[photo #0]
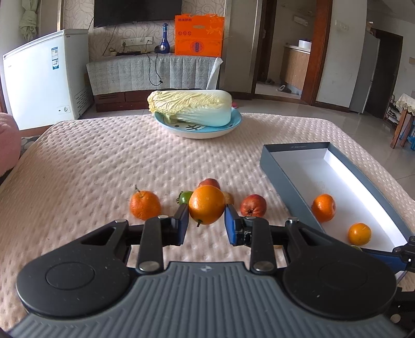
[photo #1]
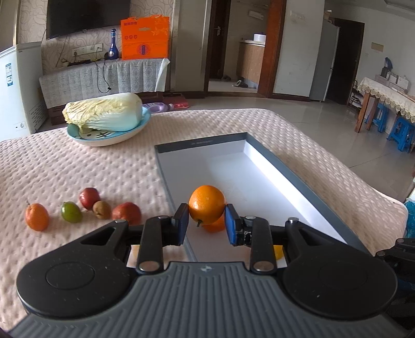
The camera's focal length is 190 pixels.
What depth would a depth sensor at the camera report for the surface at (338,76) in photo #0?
Depth: 2.12 metres.
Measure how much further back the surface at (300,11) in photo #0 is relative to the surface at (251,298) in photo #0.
Around 2.37 metres, I think.
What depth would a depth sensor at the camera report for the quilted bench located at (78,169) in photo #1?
0.29 metres from the camera.
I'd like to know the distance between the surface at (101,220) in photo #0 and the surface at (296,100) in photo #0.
About 2.84 metres apart.
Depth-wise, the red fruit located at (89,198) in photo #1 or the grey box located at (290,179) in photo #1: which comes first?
The red fruit, by the look of it.
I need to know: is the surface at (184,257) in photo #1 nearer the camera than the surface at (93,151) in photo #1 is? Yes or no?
Yes
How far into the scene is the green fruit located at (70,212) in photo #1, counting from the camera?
Close to 0.20 metres.
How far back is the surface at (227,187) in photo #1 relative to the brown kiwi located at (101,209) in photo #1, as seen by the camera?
The surface at (227,187) in photo #1 is farther by 0.08 metres.
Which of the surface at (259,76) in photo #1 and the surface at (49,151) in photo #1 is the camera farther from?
I'd go with the surface at (259,76) in photo #1.
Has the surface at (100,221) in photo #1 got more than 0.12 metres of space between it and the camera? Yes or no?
Yes
